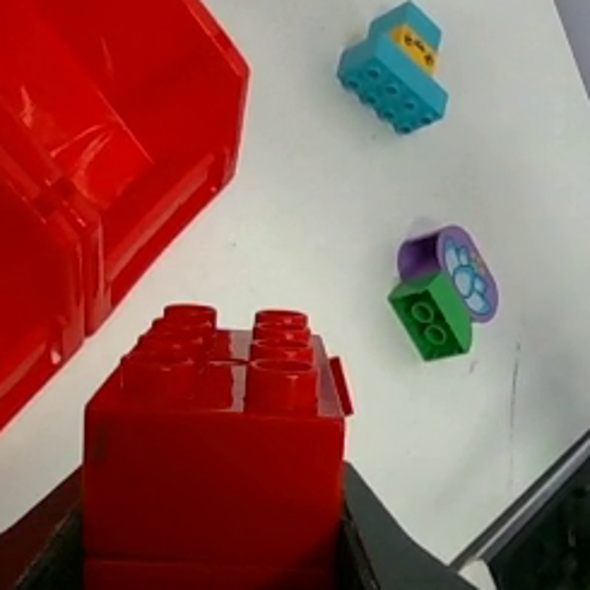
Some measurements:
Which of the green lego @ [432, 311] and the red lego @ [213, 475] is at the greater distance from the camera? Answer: the green lego
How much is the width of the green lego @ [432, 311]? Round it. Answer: about 4 cm
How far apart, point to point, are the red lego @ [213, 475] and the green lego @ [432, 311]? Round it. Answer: about 45 cm
